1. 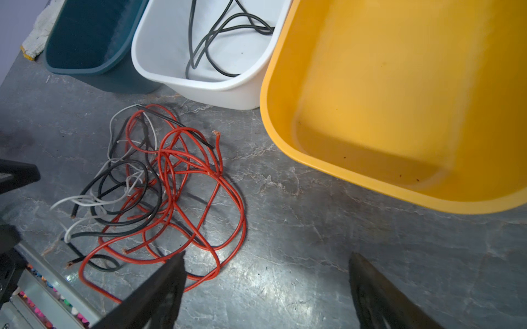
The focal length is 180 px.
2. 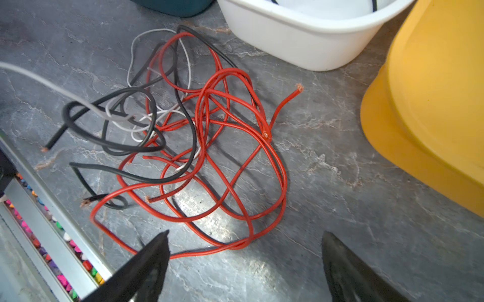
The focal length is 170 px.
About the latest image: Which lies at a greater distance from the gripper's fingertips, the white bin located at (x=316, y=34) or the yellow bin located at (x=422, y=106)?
the yellow bin
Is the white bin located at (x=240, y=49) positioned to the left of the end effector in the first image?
yes
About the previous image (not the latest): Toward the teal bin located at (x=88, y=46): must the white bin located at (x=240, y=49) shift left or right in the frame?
left
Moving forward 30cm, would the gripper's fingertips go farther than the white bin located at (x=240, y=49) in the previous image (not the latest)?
yes
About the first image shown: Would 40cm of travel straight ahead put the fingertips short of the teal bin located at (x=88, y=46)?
no
